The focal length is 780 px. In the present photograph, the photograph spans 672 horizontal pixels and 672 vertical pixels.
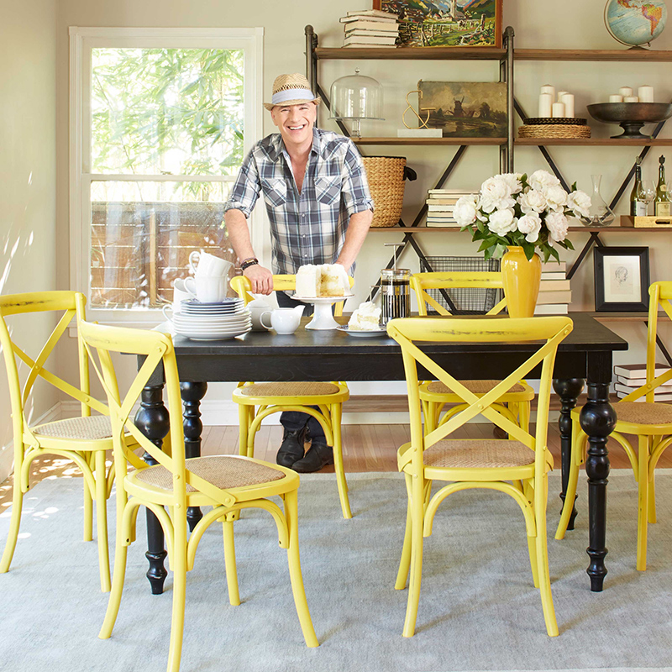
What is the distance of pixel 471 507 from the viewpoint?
9.93 ft

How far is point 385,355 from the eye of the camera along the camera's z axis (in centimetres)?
218

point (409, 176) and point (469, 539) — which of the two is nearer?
point (469, 539)

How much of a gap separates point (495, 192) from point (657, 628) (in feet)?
4.24

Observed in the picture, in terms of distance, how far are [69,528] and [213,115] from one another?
2.50 metres

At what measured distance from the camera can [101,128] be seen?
438cm

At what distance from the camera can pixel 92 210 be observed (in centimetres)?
441

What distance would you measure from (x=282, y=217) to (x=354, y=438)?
1248 millimetres

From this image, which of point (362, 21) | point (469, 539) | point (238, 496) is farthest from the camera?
point (362, 21)

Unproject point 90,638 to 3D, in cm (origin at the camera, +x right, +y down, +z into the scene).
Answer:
(-64, 79, 205)

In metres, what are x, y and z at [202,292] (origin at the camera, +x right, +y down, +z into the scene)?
(-0.39, -0.13, 2.27)

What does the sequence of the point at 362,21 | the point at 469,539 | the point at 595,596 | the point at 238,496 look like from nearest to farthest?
the point at 238,496 → the point at 595,596 → the point at 469,539 → the point at 362,21

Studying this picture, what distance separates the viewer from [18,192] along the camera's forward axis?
372 centimetres

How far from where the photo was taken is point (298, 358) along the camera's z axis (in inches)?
85.4

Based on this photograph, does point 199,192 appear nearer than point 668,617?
No

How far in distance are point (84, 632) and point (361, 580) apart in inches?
32.0

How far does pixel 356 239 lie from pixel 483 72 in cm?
156

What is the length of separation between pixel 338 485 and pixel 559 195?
134 cm

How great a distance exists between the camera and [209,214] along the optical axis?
4465 mm

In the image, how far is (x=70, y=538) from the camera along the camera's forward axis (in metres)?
2.74

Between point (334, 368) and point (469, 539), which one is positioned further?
point (469, 539)

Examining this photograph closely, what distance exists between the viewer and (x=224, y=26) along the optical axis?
4.29 metres

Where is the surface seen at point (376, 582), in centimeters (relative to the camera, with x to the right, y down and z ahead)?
(12, 75, 238)
